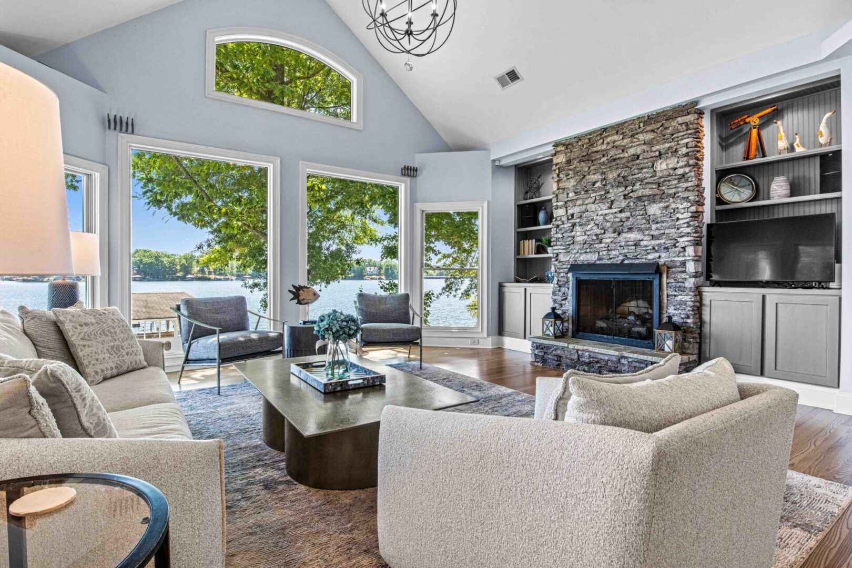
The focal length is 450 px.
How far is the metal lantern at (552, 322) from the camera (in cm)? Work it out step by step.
Endpoints: (553, 306), (553, 338)
Physical span ≈ 36.5 cm
Span in the image = 338 - 306 = 32 px
Distance from the camera = focal length · physical span / span in the image = 450 · 36.5 / 32 = 513.3 cm
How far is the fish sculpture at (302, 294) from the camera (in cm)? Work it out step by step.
Endpoints: (288, 291), (318, 292)
Physical span ≈ 28.5 cm
Span in the image = √((318 - 288)² + (292 - 291)²) = 30 px
Distance from the camera = focal length · physical span / span in the image = 450 · 28.5 / 30 = 427.5 cm
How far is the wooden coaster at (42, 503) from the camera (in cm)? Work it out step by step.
Endpoints: (8, 511), (76, 491)
Physical span ≈ 12.8 cm
Span in the image = √((76 - 8)² + (511 - 491)²) = 71 px
Distance from the camera = focal length · physical span / span in the image = 450 · 12.8 / 71 = 81.1 cm
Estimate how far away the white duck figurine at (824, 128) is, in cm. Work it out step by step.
Endpoints: (828, 112), (823, 147)
Physical span ≈ 29.1 cm
Span in the image = √((828 - 823)² + (147 - 112)²) = 35 px
Distance from the camera = focal length · physical span / span in the image = 450 · 29.1 / 35 = 374.1 cm
